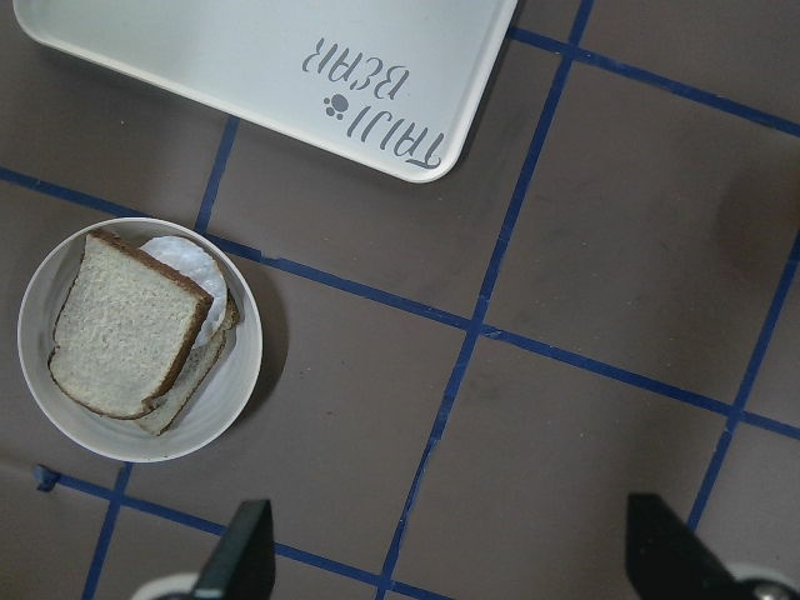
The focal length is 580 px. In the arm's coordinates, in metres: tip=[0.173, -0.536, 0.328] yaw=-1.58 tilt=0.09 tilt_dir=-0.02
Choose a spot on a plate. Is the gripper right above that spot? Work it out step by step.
Plate: at (220, 399)
Where the gripper would land: (418, 358)
Error right in the picture ≈ -0.166 m
Error up in the picture ≈ -0.030 m
Picture right, in the arm's axes = (cos(yaw), sin(yaw)) = (cos(-1.58), sin(-1.58)) = (-0.009, -1.000)
Picture up, in the arm's axes = (-sin(yaw), cos(yaw)) = (1.000, -0.009)
Move = error right * picture right + error up * picture up = -0.166 * (-0.009, -1.000) + (-0.030) * (1.000, -0.009) = (-0.029, 0.166) m
New position = tip + move = (0.173, -0.536) + (-0.029, 0.166) = (0.144, -0.370) m
Distance to move = sqrt((-0.029)^2 + 0.166^2) = 0.169 m
Lined up (within 0.02 m)? 0.169 >= 0.02, so no
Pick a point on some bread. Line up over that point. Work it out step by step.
Bread: at (131, 315)
Where the gripper would land: (418, 358)
Error right in the picture ≈ -0.221 m
Error up in the picture ≈ 0.044 m
Picture right, in the arm's axes = (cos(yaw), sin(yaw)) = (cos(-1.58), sin(-1.58)) = (-0.009, -1.000)
Picture up, in the arm's axes = (-sin(yaw), cos(yaw)) = (1.000, -0.009)
Move = error right * picture right + error up * picture up = -0.221 * (-0.009, -1.000) + 0.044 * (1.000, -0.009) = (0.046, 0.221) m
New position = tip + move = (0.173, -0.536) + (0.046, 0.221) = (0.219, -0.315) m
Distance to move = sqrt(0.046^2 + 0.221^2) = 0.226 m
Already lined up (within 0.02 m)? 0.226 >= 0.02, so no
